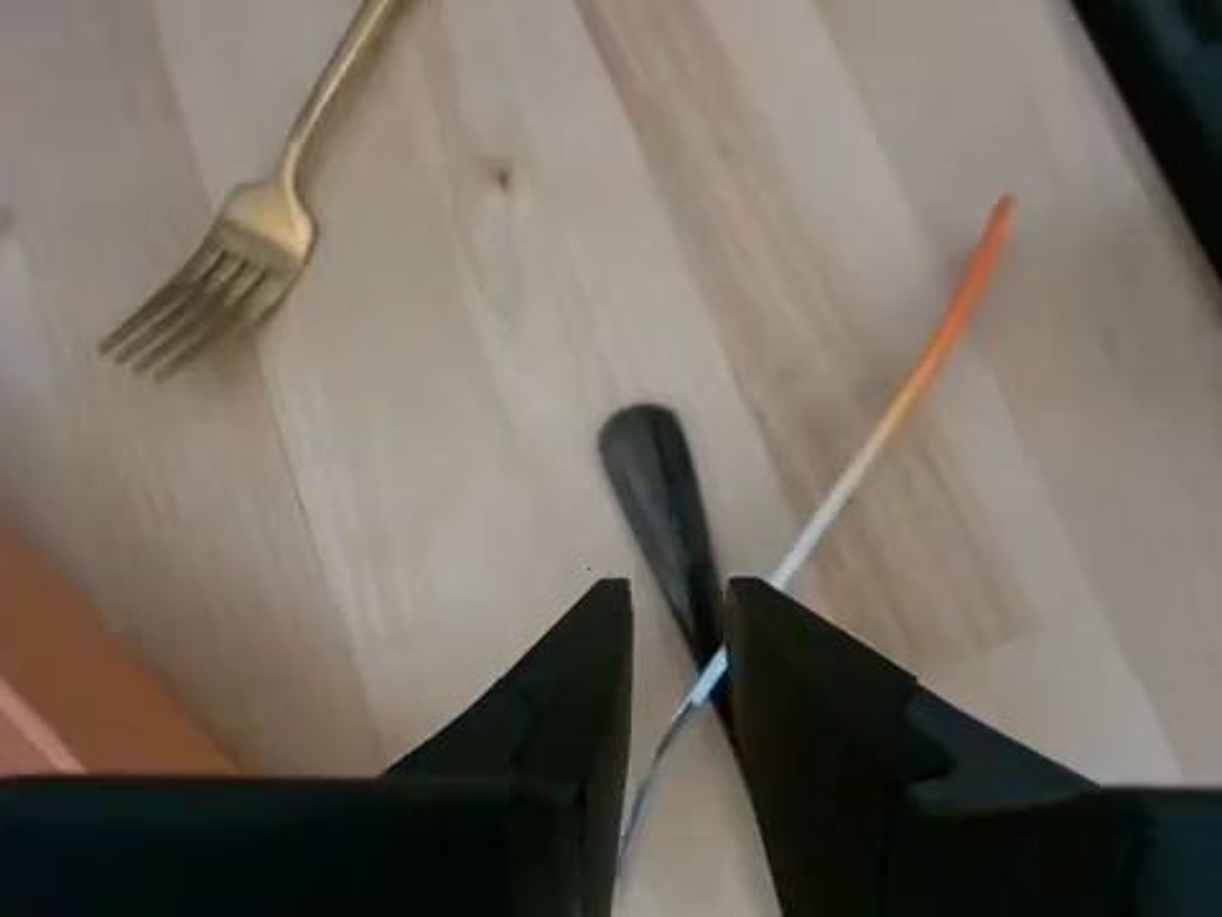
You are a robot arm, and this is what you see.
To bring the black handle located at (653, 497) horizontally closer to the orange handle located at (894, 406), is moving it leftward in the image the wrong way?
Answer: yes
Would light from a torch held at the black handle located at (653, 497) have to travel right or left across the picture to reach the orange handle located at (894, 406)?
Answer: right
